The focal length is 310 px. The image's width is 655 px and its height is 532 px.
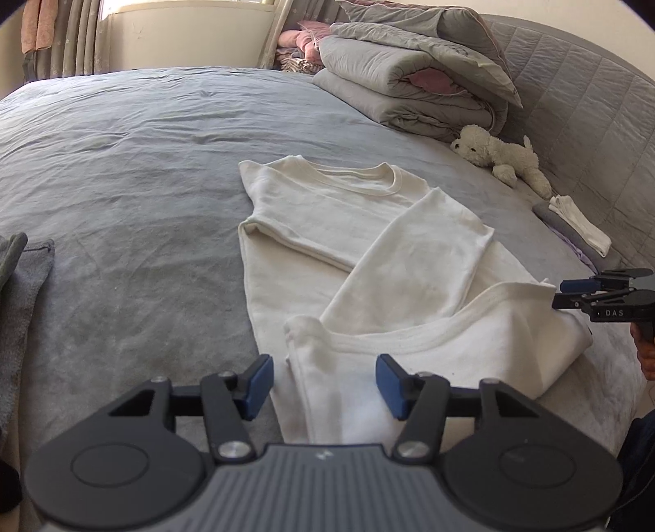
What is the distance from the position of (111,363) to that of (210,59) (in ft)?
8.344

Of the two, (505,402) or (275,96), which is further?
(275,96)

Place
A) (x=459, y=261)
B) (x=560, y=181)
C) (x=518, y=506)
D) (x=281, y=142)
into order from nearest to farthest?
(x=518, y=506) < (x=459, y=261) < (x=281, y=142) < (x=560, y=181)

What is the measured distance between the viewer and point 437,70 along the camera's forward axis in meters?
0.658

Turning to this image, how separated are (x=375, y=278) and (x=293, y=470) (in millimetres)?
210

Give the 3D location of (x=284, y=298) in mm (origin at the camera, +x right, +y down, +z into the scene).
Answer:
(-28, 7, 218)

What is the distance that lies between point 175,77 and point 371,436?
47.16 inches

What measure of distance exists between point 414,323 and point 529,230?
45.7 cm

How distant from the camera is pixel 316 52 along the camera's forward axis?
144.1 cm

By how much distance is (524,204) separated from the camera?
23.95 inches

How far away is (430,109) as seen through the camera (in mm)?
742

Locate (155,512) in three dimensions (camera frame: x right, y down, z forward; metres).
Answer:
(-0.030, 0.040, 0.037)

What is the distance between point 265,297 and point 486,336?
6.09 inches

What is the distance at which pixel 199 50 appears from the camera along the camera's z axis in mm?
1675

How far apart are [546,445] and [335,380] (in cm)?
11.5

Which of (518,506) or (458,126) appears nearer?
(518,506)

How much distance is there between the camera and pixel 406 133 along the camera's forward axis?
750 mm

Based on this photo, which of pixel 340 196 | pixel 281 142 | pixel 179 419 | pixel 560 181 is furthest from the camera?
pixel 560 181

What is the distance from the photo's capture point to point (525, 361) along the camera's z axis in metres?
0.174

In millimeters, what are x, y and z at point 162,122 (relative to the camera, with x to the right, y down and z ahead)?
(-293, -301, 443)

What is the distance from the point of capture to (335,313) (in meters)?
0.214

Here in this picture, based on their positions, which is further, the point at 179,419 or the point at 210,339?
the point at 210,339

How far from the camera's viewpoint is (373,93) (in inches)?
29.79
